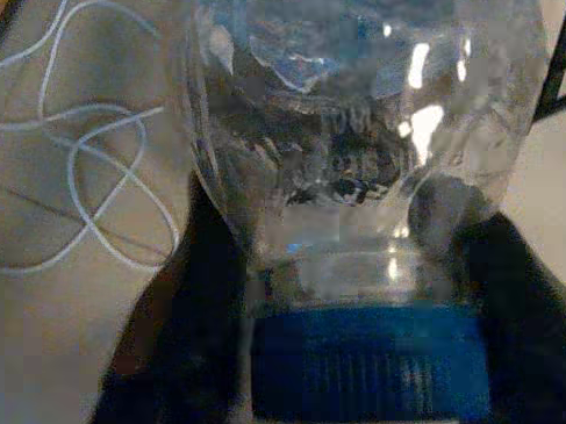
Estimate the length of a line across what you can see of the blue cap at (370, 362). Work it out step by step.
Physical span ≈ 3.0 cm
Opposite edges: (252, 365), (485, 361)
Apparent span = √((485 - 252)² + (365 - 361)²) = 233 px
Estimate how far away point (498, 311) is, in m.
0.062
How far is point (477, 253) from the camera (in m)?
0.071
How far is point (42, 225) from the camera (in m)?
0.619
